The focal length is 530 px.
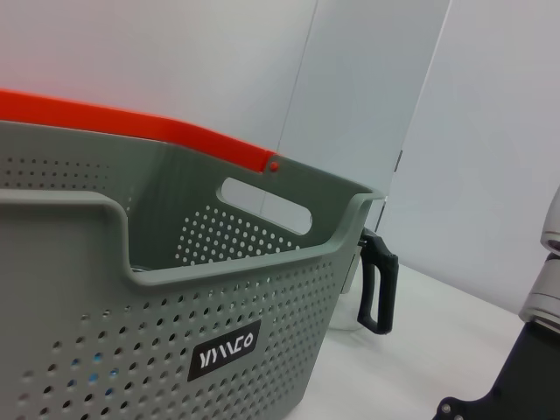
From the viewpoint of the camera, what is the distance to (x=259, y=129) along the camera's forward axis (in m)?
0.680

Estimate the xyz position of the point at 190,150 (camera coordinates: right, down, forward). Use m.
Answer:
(-0.085, -0.064, 0.540)

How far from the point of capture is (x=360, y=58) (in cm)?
80.2

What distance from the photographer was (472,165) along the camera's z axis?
3.131 ft

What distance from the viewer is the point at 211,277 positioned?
0.857 feet

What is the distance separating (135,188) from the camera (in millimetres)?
530

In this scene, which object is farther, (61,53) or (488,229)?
(488,229)

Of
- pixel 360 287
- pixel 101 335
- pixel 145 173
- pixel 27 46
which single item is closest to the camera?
pixel 101 335

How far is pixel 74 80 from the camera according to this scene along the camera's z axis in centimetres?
46.6

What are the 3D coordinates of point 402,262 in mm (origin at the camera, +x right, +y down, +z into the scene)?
(246, 96, 1030)

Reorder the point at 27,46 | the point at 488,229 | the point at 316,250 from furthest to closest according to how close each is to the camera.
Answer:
the point at 488,229 → the point at 27,46 → the point at 316,250

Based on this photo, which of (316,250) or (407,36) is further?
(407,36)

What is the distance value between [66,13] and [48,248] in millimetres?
321

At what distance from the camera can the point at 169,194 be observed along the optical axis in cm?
54.5

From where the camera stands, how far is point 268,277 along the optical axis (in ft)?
1.015

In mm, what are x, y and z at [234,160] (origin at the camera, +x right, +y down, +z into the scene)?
(-38, -52, 520)

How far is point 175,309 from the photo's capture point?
0.836 feet

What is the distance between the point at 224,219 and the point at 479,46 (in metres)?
0.655

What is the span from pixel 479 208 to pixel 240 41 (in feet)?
1.845

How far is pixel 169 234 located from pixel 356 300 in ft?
1.011

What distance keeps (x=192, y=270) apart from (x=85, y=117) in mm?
275

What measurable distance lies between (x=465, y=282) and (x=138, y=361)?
826 mm

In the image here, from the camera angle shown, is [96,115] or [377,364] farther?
[377,364]
